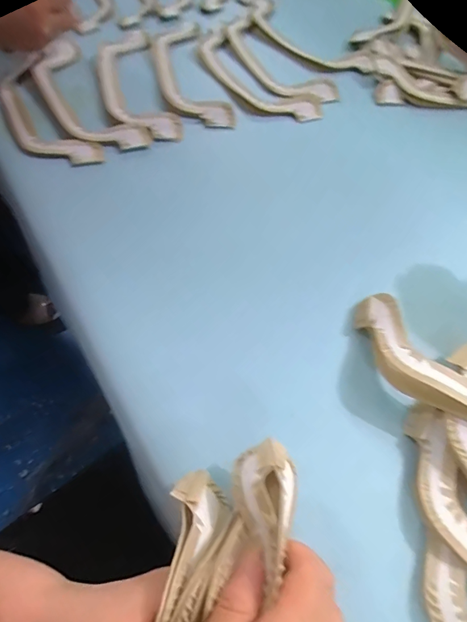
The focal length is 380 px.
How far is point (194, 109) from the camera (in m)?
0.539
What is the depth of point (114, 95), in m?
0.508
